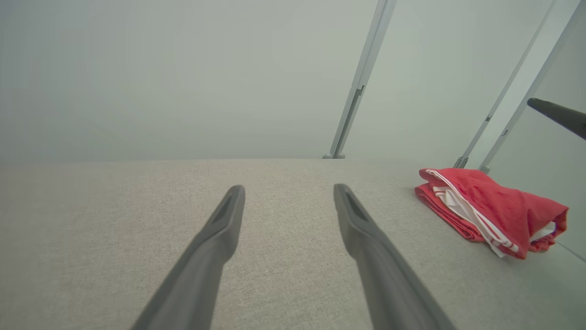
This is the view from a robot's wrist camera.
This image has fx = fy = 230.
Has the spot at [178, 272] got more than 10 centimeters of space between it and the camera? (yes/no) Answer: no
Determine the additional camera distance of the spot at [177, 89] over the spot at [87, 299]. [cm] Answer: 39.8 centimeters
Which would the camera see as farther away: the spot at [64, 85] or the spot at [507, 93]? Answer: the spot at [507, 93]
How far away from the viewer does the spot at [531, 22] sit (cm)? Answer: 89.1 centimeters
